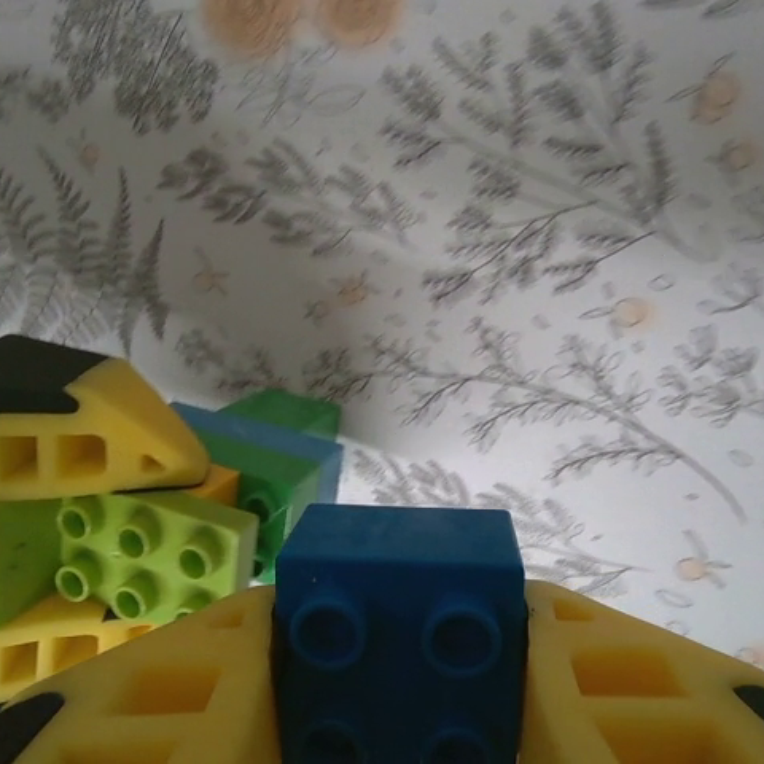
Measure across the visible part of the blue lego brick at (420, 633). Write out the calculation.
True span ≈ 3.2 cm
Edges: (274, 633), (527, 633)
Span in pixels = 527 - 274 = 253 px
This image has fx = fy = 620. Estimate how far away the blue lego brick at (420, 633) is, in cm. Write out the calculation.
Distance = focal length · true span / span in pixels = 620 · 3.2 / 253 = 7.8 cm
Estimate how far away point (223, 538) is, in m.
0.138
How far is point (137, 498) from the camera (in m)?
0.143
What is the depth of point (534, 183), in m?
0.204
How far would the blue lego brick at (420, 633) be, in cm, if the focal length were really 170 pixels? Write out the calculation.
Distance = focal length · true span / span in pixels = 170 · 3.2 / 253 = 2.2 cm
